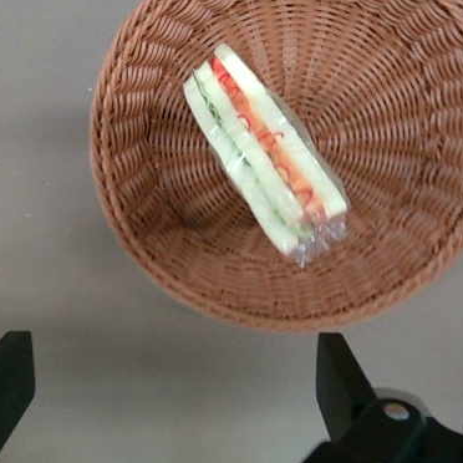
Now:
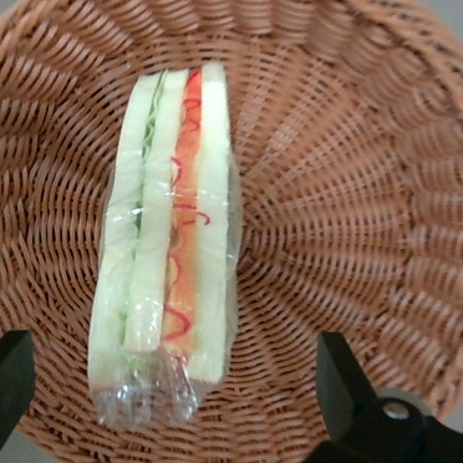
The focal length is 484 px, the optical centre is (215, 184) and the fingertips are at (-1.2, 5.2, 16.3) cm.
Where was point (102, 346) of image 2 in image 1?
[276, 233]
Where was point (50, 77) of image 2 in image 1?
[141, 96]
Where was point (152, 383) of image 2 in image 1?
[313, 230]
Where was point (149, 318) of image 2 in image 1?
[289, 201]
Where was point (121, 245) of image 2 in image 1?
[248, 180]
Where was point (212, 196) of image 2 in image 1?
[274, 120]
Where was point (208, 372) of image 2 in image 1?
[338, 207]
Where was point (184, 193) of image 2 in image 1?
[259, 130]
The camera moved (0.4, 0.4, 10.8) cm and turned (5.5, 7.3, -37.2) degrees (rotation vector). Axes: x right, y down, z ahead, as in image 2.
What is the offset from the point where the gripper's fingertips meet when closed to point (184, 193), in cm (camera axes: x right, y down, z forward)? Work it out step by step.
In image 1: (259, 130)
Lens distortion: too large to triangulate
Estimated depth ≈ 18.9 cm
Right of the camera = (x − centre x) × depth / focal length = (184 − 215) × 18.9 / 484 = -1.2 cm
Down from the camera = (y − centre y) × depth / focal length = (193 − 184) × 18.9 / 484 = 0.4 cm
From the fingertips = (right, down, depth) − fingertips = (-1.2, 0.4, 18.9) − (-1.2, 5.2, 16.3) = (0.0, -4.8, 2.6) cm
Would closing now pinch that exact spot? no
